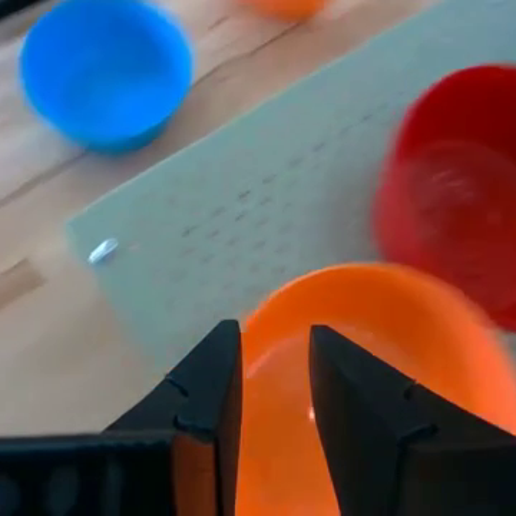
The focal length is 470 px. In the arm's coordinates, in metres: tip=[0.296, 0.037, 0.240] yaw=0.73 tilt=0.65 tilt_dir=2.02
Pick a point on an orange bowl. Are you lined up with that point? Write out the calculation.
Orange bowl: at (396, 310)
Where the gripper would land, going straight down: (185, 377)
Offset right in the picture: about 0.063 m
Offset up in the picture: about 0.020 m
Picture right, in the arm's axes = (cos(yaw), sin(yaw)) = (cos(0.73), sin(0.73)) = (0.745, 0.667)
Picture up, in the arm's axes = (-sin(yaw), cos(yaw)) = (-0.667, 0.745)
Move = offset right * picture right + offset up * picture up = 0.063 * (0.745, 0.667) + 0.020 * (-0.667, 0.745) = (0.034, 0.057) m
Goal = tip + move = (0.296, 0.037) + (0.034, 0.057) = (0.330, 0.094) m
Distance to move = sqrt(0.034^2 + 0.057^2) = 0.066 m
Lined up (within 0.02 m)? 0.066 >= 0.02, so no
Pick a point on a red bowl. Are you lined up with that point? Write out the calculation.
Red bowl: at (513, 199)
Where the gripper would land, going straight down: (185, 377)
Offset right in the picture: about 0.150 m
Offset up in the picture: about 0.083 m
Picture right, in the arm's axes = (cos(yaw), sin(yaw)) = (cos(0.73), sin(0.73)) = (0.745, 0.667)
Picture up, in the arm's axes = (-sin(yaw), cos(yaw)) = (-0.667, 0.745)
Move = offset right * picture right + offset up * picture up = 0.150 * (0.745, 0.667) + 0.083 * (-0.667, 0.745) = (0.056, 0.162) m
Goal = tip + move = (0.296, 0.037) + (0.056, 0.162) = (0.352, 0.199) m
Distance to move = sqrt(0.056^2 + 0.162^2) = 0.171 m
Lined up (within 0.02 m)? 0.171 >= 0.02, so no
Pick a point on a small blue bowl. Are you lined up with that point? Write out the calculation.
Small blue bowl: at (106, 62)
Where the gripper would land, going straight down: (185, 377)
Offset right in the picture: about -0.073 m
Offset up in the picture: about 0.250 m
Picture right, in the arm's axes = (cos(yaw), sin(yaw)) = (cos(0.73), sin(0.73)) = (0.745, 0.667)
Picture up, in the arm's axes = (-sin(yaw), cos(yaw)) = (-0.667, 0.745)
Move = offset right * picture right + offset up * picture up = -0.073 * (0.745, 0.667) + 0.250 * (-0.667, 0.745) = (-0.221, 0.138) m
Goal = tip + move = (0.296, 0.037) + (-0.221, 0.138) = (0.075, 0.175) m
Distance to move = sqrt((-0.221)^2 + 0.138^2) = 0.261 m
Lined up (within 0.02 m)? 0.261 >= 0.02, so no
